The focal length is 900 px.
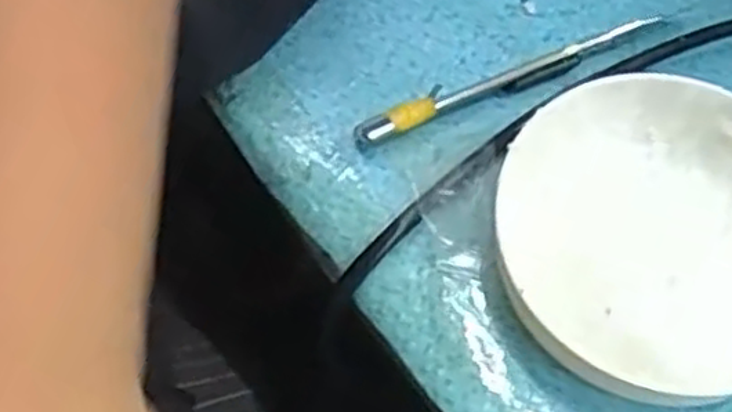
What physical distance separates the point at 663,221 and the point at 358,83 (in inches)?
4.71

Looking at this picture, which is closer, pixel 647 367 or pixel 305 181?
pixel 647 367

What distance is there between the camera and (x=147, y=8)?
239mm

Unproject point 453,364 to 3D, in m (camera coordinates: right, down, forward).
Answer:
(0.027, 0.049, 0.281)

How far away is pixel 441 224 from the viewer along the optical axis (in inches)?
11.78

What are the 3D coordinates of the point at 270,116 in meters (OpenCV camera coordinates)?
(-0.034, -0.032, 0.327)

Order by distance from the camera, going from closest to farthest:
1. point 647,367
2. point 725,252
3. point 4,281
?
point 4,281, point 647,367, point 725,252

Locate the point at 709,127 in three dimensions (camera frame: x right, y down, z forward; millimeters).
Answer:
(116, -26, 299)

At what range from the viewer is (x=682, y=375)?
250 millimetres

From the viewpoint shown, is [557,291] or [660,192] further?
[660,192]

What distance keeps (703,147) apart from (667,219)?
3.1 cm

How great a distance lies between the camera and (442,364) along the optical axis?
0.922 feet

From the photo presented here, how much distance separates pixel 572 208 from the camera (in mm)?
284

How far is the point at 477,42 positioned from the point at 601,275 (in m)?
0.110

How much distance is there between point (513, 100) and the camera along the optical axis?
0.323 m

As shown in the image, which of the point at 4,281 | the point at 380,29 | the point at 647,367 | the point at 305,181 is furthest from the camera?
the point at 380,29

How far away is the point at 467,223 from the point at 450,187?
0.014m

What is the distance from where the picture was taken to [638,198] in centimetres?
29.4

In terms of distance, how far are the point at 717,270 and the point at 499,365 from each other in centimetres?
7.4

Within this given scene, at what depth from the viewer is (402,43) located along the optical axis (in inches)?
13.49

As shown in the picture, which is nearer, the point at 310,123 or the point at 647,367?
the point at 647,367

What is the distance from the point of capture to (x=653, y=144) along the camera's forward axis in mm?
305
